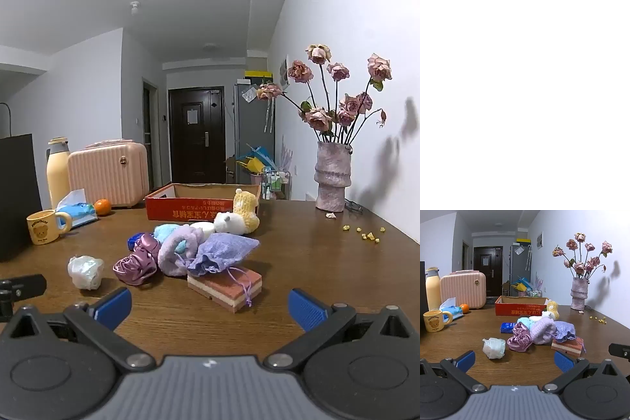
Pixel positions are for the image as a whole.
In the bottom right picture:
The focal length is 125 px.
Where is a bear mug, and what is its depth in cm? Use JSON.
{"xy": [433, 321], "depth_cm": 44.7}
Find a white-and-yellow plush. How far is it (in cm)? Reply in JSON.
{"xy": [551, 311], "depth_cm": 59.1}
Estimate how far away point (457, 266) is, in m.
2.87
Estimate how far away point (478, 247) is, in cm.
423.4
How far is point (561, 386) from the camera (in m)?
0.06
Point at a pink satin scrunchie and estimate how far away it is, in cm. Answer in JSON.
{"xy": [520, 338], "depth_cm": 36.6}
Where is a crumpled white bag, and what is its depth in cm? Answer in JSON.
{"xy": [494, 347], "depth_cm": 30.9}
